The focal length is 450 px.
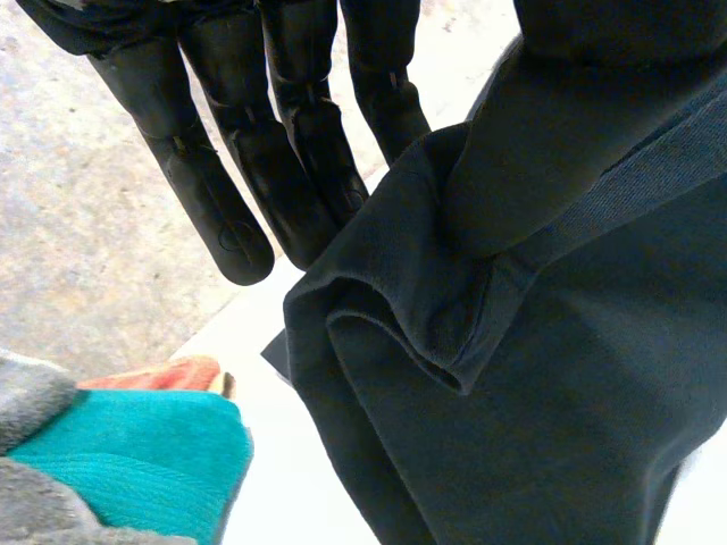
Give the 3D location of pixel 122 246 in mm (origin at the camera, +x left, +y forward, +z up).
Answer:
(326, 596, 40)

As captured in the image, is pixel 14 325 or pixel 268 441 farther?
pixel 14 325

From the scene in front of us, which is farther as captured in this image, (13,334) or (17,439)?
(13,334)

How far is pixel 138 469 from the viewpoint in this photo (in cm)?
26.3

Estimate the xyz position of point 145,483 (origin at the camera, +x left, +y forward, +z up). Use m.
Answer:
(0.127, 0.258, -0.121)

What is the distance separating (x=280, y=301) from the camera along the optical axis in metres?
0.533

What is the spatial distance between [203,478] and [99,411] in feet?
0.286

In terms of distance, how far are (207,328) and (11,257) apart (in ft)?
0.820

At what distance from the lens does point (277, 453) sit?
0.306 metres

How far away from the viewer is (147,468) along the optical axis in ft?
0.869

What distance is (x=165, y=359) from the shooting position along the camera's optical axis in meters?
0.642

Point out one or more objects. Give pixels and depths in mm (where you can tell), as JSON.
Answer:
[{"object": "teal cloth", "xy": [138, 455], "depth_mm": 269}, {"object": "orange cloth", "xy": [160, 372], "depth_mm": 409}, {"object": "grey towel", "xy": [28, 397], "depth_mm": 280}, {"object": "dark navy garment", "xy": [568, 397]}]

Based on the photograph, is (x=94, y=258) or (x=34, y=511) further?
(x=94, y=258)

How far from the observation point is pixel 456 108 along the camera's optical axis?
752mm

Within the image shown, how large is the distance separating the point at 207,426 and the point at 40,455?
0.308ft

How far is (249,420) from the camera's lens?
1.184ft

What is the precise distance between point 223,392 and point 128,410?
10.7cm

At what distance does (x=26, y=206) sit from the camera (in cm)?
54.3
